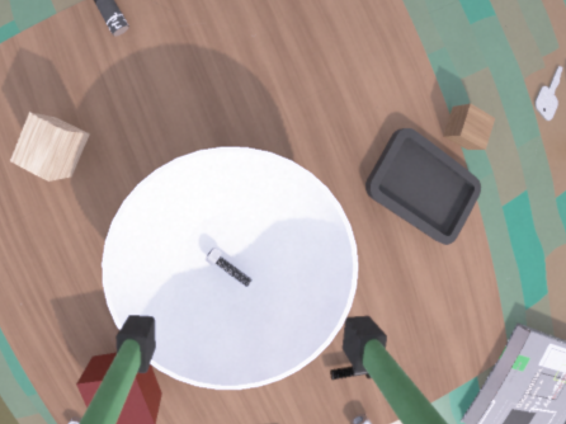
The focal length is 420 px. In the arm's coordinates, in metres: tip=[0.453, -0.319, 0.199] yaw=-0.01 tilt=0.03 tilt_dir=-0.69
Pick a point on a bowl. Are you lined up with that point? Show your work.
Bowl: pixel (254, 236)
Where the gripper would land: (231, 235)
Gap right in the picture ≈ 0.017 m
Gap up in the picture ≈ -0.001 m
Picture right, in the arm's axes = (cos(yaw), sin(yaw)) = (cos(-0.01), sin(-0.01)) = (1.000, -0.010)
Picture up, in the arm's axes = (-sin(yaw), cos(yaw)) = (0.010, 1.000)
Move = gap right · picture right + gap up · picture up = 0.017 · (1.000, -0.010) + (-0.001) · (0.010, 1.000) = (0.017, -0.001) m
New position = tip + move = (0.453, -0.319) + (0.017, -0.001) = (0.470, -0.320) m
Distance to move = √(0.017² + (-0.001)²) = 0.017 m
Lined up (within 0.02 m)? 0.017 < 0.02, so yes
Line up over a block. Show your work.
Block: pixel (137, 399)
Where the gripper would land: (231, 235)
Gap right in the picture ≈ -0.068 m
Gap up in the picture ≈ -0.119 m
Picture right, in the arm's axes = (cos(yaw), sin(yaw)) = (cos(-0.01), sin(-0.01)) = (1.000, -0.010)
Picture up, in the arm's axes = (-sin(yaw), cos(yaw)) = (0.010, 1.000)
Move = gap right · picture right + gap up · picture up = -0.068 · (1.000, -0.010) + (-0.119) · (0.010, 1.000) = (-0.069, -0.118) m
New position = tip + move = (0.453, -0.319) + (-0.069, -0.118) = (0.384, -0.437) m
Distance to move = √((-0.069)² + (-0.118)²) = 0.137 m
Lined up before moving (within 0.02 m)? 0.137 ≥ 0.02, so no
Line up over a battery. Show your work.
Battery: pixel (107, 5)
Where the gripper would land: (231, 235)
Gap right in the picture ≈ -0.097 m
Gap up in the picture ≈ 0.171 m
Picture right, in the arm's axes = (cos(yaw), sin(yaw)) = (cos(-0.01), sin(-0.01)) = (1.000, -0.010)
Picture up, in the arm's axes = (-sin(yaw), cos(yaw)) = (0.010, 1.000)
Move = gap right · picture right + gap up · picture up = -0.097 · (1.000, -0.010) + 0.171 · (0.010, 1.000) = (-0.095, 0.172) m
New position = tip + move = (0.453, -0.319) + (-0.095, 0.172) = (0.358, -0.147) m
Distance to move = √((-0.095)² + 0.172²) = 0.196 m
Lined up before moving (within 0.02 m)? 0.196 ≥ 0.02, so no
